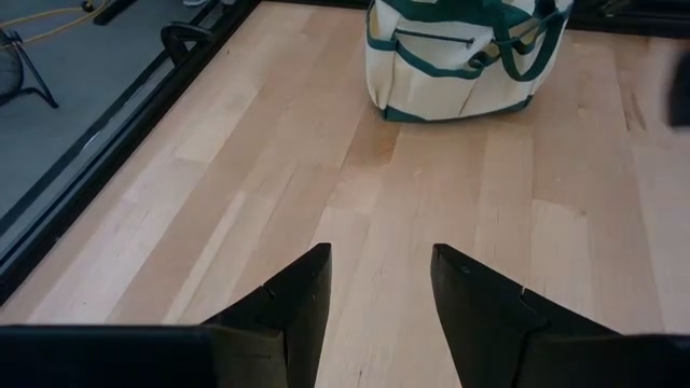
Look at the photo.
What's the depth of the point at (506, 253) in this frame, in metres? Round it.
Roughly 0.30 m.
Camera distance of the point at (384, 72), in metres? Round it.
Depth: 0.35 m.
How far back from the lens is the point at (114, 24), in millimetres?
I'd estimate 2305 mm.
